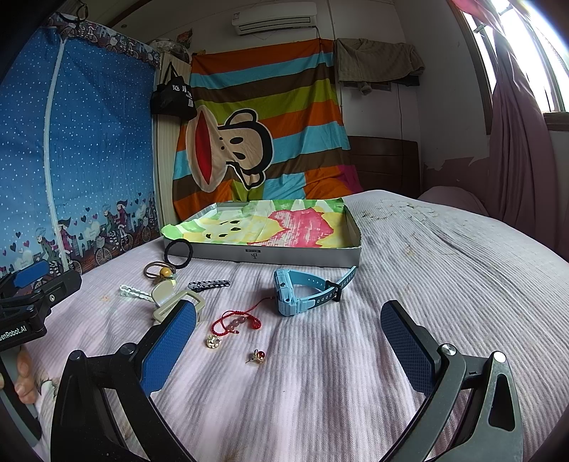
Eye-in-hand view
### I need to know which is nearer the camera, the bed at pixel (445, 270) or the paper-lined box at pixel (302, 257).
the bed

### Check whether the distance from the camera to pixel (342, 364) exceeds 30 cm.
no

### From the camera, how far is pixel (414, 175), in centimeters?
155.1 cm

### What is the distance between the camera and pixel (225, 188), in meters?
1.373 m

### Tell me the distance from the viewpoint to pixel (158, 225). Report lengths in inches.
50.1 in

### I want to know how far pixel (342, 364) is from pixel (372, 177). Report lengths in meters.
1.703 m

